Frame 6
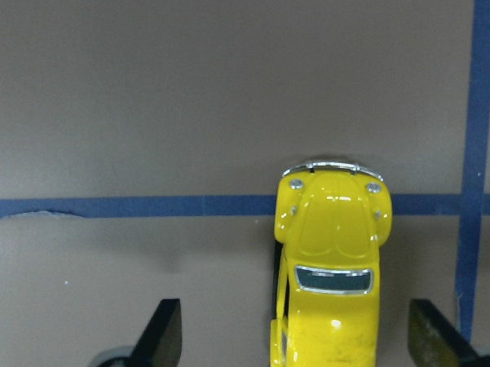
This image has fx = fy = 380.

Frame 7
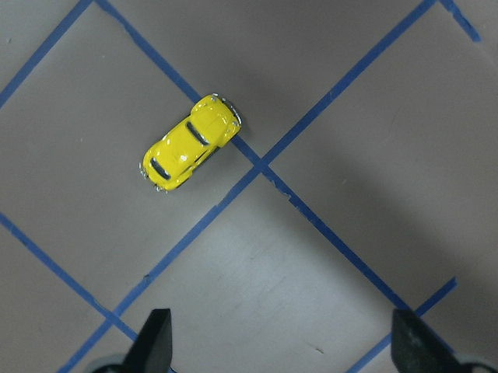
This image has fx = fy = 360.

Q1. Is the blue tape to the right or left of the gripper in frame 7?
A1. Left.

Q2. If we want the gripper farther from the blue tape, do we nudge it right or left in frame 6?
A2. Left.

